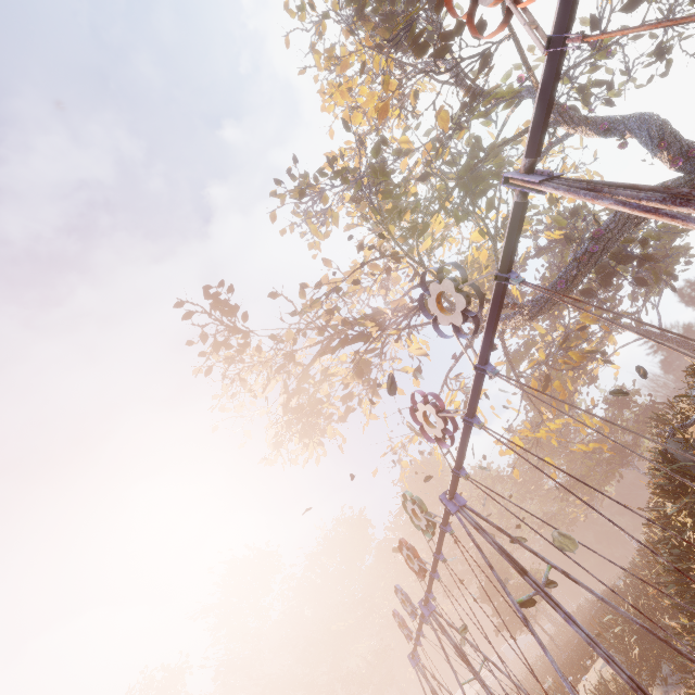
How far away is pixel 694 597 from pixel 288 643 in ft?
204

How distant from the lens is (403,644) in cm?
7212

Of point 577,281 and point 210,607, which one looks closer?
point 577,281

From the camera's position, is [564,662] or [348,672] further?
[348,672]

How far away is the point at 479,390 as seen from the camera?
17.1ft

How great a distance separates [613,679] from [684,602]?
10.6 m

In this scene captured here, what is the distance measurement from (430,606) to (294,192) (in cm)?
1522

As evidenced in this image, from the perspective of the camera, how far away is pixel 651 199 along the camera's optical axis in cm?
273

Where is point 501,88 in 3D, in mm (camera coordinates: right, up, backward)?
(7966, 13427, -18016)

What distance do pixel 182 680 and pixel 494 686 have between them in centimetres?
5523

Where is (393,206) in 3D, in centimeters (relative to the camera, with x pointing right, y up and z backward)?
(230, 699, -1728)

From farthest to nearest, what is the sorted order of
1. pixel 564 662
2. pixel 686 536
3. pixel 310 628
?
pixel 310 628, pixel 564 662, pixel 686 536

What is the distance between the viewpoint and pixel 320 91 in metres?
28.1

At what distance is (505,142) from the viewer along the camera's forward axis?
17.8 meters

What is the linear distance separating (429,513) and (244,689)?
65.7m

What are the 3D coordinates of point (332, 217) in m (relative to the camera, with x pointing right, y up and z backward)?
(-0.64, 5.71, -15.28)

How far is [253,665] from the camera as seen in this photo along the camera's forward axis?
169 feet

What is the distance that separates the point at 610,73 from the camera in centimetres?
2373

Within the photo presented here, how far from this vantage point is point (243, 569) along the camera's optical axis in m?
64.8

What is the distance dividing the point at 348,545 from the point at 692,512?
68077mm

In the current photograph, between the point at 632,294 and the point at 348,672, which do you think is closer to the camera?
the point at 632,294

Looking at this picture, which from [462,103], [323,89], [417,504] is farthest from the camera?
[323,89]

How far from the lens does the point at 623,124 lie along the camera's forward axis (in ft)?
49.5
